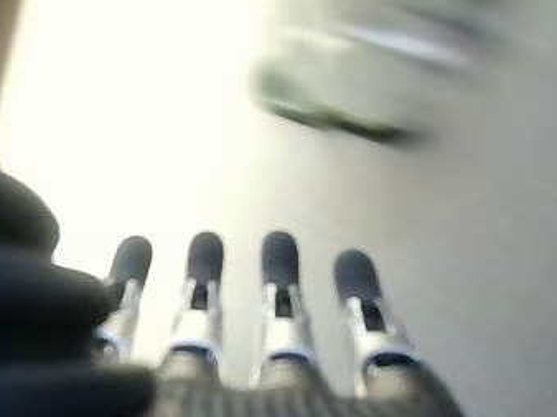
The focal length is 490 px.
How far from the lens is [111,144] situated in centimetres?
55.9

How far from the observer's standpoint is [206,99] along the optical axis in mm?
555

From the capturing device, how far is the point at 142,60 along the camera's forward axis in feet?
1.791

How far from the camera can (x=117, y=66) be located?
54.6 centimetres

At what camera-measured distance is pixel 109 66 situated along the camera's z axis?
1.789ft

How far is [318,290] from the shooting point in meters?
0.584

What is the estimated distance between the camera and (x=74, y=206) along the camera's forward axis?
1.871 ft

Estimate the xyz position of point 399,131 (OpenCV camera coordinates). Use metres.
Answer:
(0.126, -0.083, 0.554)

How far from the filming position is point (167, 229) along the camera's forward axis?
0.577 metres

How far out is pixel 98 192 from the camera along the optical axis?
56.8 cm
